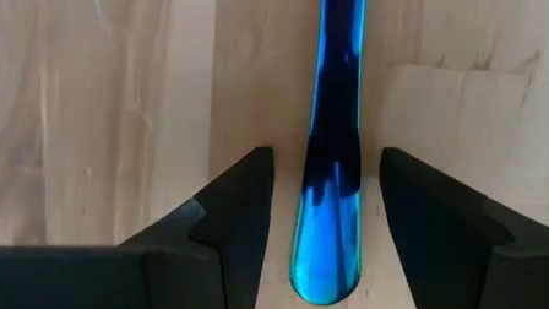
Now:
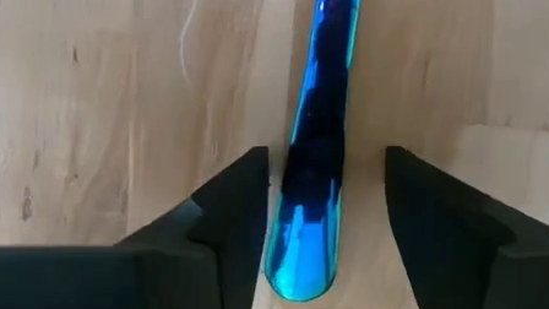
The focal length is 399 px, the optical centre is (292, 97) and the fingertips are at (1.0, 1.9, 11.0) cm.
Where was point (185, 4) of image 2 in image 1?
out of view
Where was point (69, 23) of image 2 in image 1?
out of view
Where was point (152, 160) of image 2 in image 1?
[68, 109]
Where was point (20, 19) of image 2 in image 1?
out of view
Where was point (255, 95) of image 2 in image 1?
[180, 34]
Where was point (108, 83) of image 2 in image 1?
[12, 24]
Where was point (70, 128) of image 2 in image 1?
out of view
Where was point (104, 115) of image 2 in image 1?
[10, 60]
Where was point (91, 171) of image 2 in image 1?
out of view
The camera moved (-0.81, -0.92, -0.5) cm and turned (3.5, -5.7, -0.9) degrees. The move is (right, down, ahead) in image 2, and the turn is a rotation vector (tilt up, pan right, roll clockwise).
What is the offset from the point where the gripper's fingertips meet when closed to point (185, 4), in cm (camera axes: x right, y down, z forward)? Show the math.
In image 1: out of view, so can't triangulate
Depth ~ 10.6 cm
Right of the camera = (x - centre x) * depth / focal length = (185 - 292) * 10.6 / 399 = -2.8 cm
Down from the camera = (y - centre y) * depth / focal length = (4 - 97) * 10.6 / 399 = -2.5 cm
Offset = (right, down, depth) - fingertips = (-2.8, -2.5, 10.6) - (1.0, 1.9, 11.0) = (-3.8, -4.4, -0.4) cm
Would the fingertips close on that exact spot? no
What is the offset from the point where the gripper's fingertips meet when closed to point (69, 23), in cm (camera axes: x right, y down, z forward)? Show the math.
In image 1: out of view, so can't triangulate
Depth ~ 10.8 cm
Right of the camera = (x - centre x) * depth / focal length = (69 - 292) * 10.8 / 399 = -6.0 cm
Down from the camera = (y - centre y) * depth / focal length = (23 - 97) * 10.8 / 399 = -2.0 cm
Offset = (right, down, depth) - fingertips = (-6.0, -2.0, 10.8) - (1.0, 1.9, 11.0) = (-7.0, -3.9, -0.2) cm
Would the fingertips close on that exact spot? no
